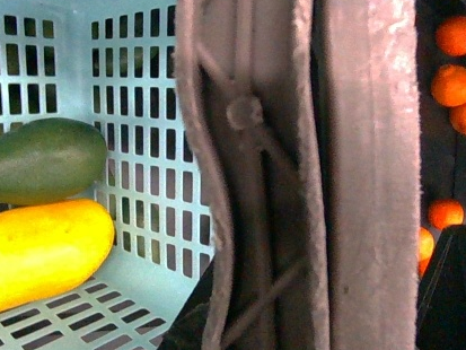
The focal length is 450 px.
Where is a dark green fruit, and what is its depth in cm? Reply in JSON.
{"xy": [46, 160], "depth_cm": 28.4}
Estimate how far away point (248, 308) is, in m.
0.072
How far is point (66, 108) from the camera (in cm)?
32.9
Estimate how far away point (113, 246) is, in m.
0.350
